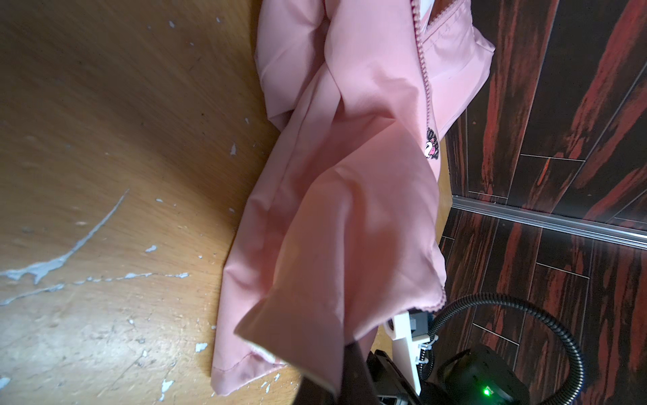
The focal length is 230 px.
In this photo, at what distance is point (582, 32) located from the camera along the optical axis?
0.313 m

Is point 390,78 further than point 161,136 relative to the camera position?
Yes

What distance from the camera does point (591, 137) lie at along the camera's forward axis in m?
0.427

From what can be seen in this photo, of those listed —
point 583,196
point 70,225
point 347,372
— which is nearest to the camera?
point 347,372

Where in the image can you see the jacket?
(349,176)

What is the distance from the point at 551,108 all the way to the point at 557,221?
0.430 metres

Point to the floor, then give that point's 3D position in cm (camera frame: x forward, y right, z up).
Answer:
[104, 333], at (11.7, -11.9, -6.1)

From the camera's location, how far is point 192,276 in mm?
147

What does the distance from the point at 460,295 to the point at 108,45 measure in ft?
2.855

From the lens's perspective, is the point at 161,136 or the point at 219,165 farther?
the point at 219,165

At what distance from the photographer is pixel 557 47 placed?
34.0 cm

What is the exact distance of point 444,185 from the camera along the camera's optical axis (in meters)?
0.662

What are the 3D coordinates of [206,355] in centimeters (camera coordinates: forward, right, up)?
(16.6, -9.3, -10.2)

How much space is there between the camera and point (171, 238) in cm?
13.3

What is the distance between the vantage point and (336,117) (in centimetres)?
16.4

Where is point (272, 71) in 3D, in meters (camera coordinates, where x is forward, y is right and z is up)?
(0.149, -0.040, 0.083)

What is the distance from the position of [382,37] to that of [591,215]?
0.824 meters

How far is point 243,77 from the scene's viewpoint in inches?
5.77

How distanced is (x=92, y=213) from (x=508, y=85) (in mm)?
576
